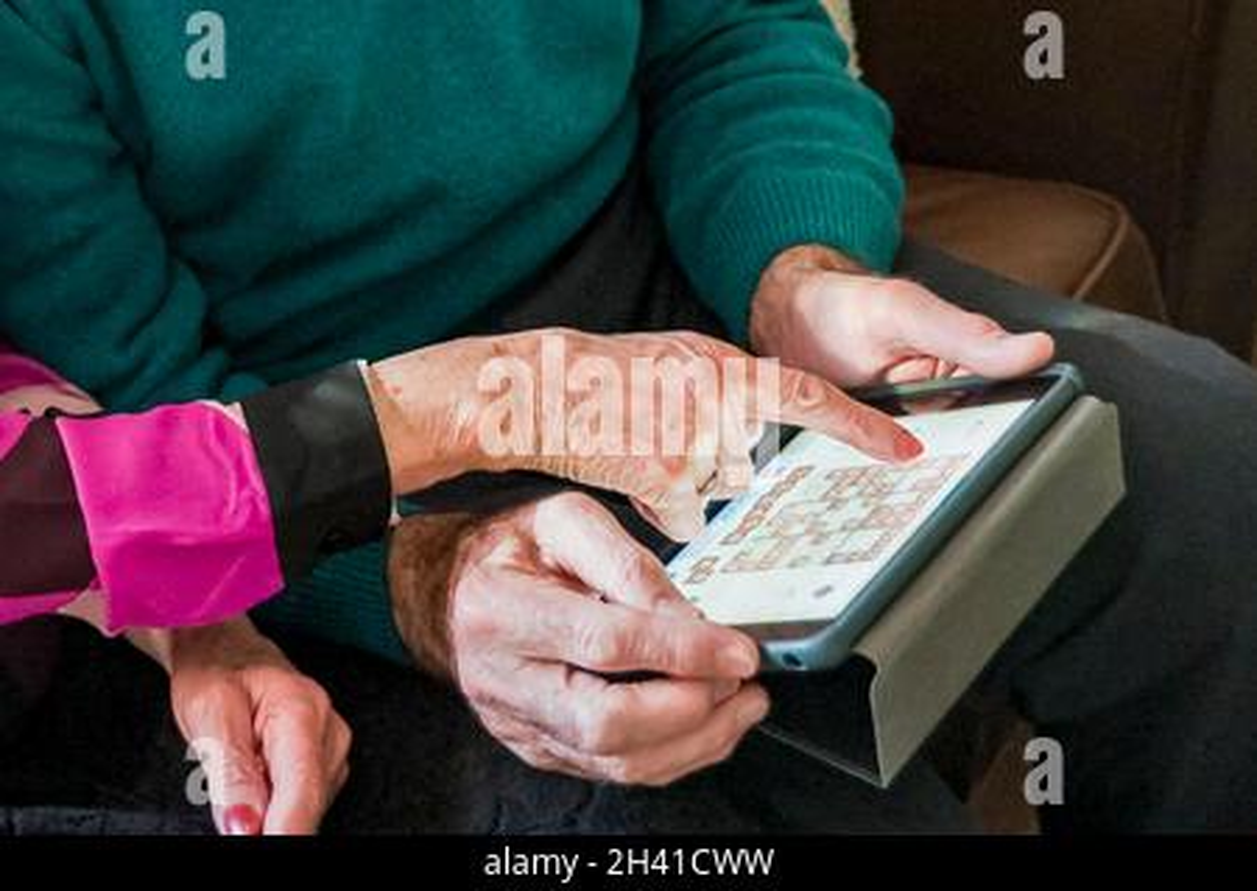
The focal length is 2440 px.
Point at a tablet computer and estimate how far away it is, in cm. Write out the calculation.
Position in the image: (858, 515)
Endpoints: (710, 618), (1071, 367)
Apparent span = √((1071 − 710)² + (618 − 367)²) = 440 px
Actual span ≈ 16.2 cm
Depth = focal length × actual span ÷ apparent span = 2440 × 16.2 ÷ 440 = 89.8 cm
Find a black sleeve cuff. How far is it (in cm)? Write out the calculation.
Position in the image: (322, 465)
Endpoints: (317, 375), (328, 554)
Apparent span = √((328 − 317)² + (554 − 375)²) = 179 px
Actual span ≈ 6.7 cm
Depth = focal length × actual span ÷ apparent span = 2440 × 6.7 ÷ 179 = 91.3 cm
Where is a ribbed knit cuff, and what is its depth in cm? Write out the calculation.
Position in the image: (783, 230)
Endpoints: (688, 272), (886, 196)
Apparent span = √((886 − 688)² + (272 − 196)²) = 212 px
Actual span ≈ 9.8 cm
Depth = focal length × actual span ÷ apparent span = 2440 × 9.8 ÷ 212 = 112.8 cm
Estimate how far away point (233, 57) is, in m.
1.00
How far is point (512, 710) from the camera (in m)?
0.91
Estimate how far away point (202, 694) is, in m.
0.95
